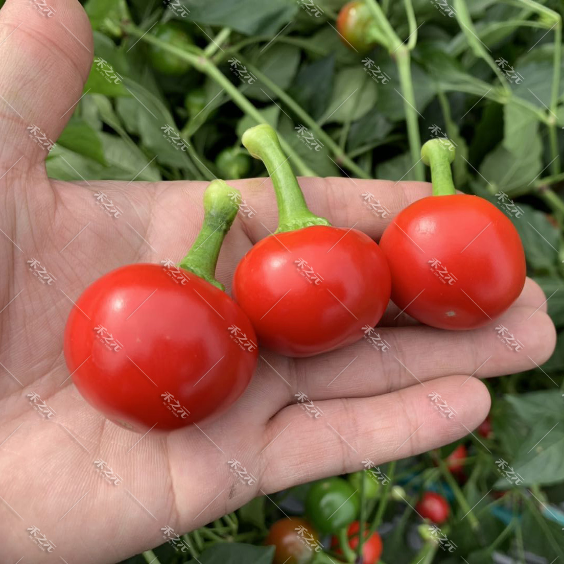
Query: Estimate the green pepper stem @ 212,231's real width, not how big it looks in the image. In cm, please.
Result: about 0.6 cm
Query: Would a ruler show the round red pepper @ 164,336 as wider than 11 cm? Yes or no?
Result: no
